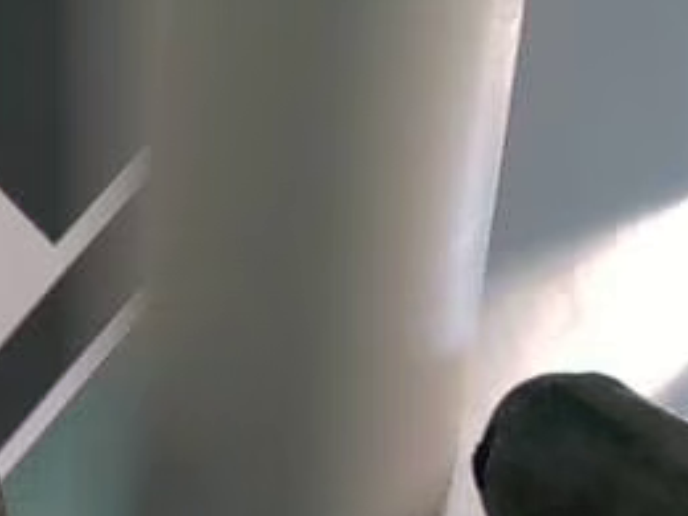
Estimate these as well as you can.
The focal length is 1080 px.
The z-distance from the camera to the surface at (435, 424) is 9.8 cm.
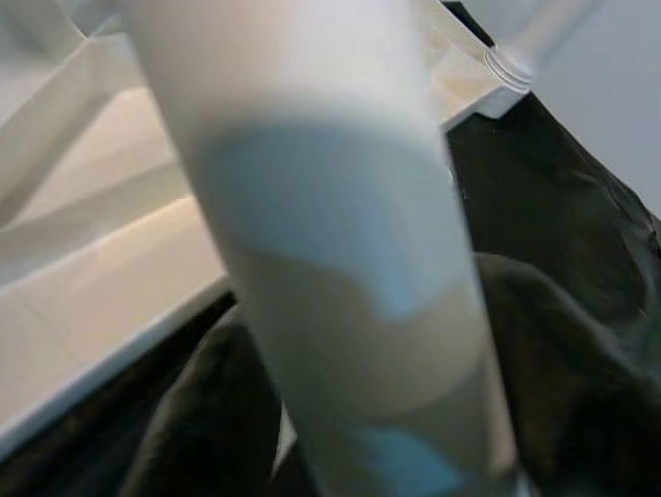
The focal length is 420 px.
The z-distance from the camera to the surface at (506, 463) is 6.6 cm.
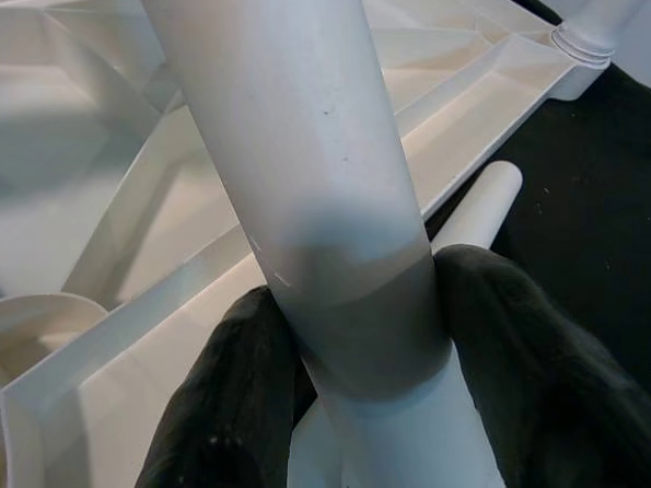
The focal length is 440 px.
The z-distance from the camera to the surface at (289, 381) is 8.5 cm.
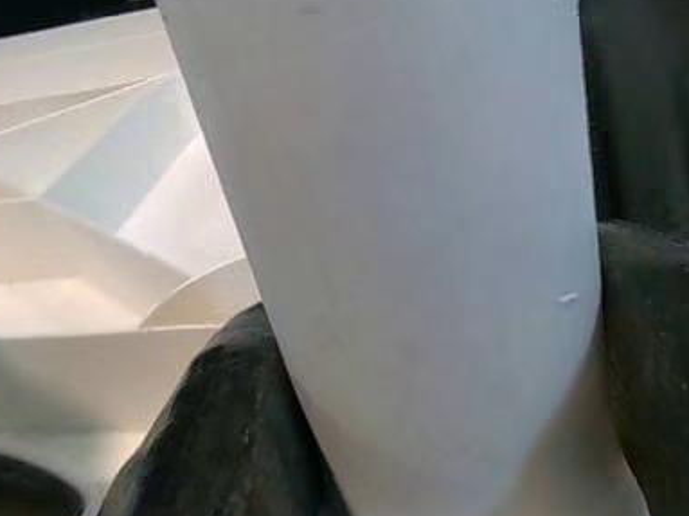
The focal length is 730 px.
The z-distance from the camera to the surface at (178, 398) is 7.1 cm.
